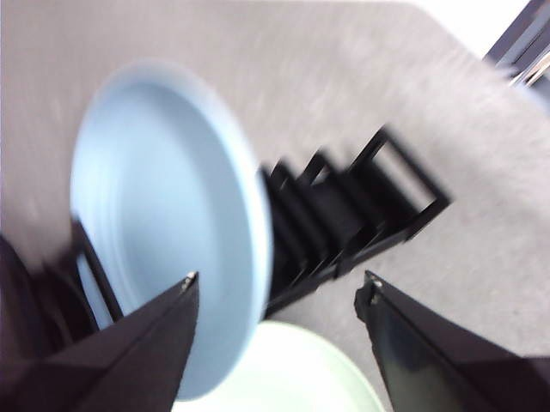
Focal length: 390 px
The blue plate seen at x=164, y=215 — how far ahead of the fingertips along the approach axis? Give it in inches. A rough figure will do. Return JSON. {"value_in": 6}
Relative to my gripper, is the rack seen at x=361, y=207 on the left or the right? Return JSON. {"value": "right"}
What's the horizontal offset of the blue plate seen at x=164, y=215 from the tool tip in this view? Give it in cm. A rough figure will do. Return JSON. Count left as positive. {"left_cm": 8}
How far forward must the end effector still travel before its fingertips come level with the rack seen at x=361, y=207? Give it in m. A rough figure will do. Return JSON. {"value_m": 0.24}
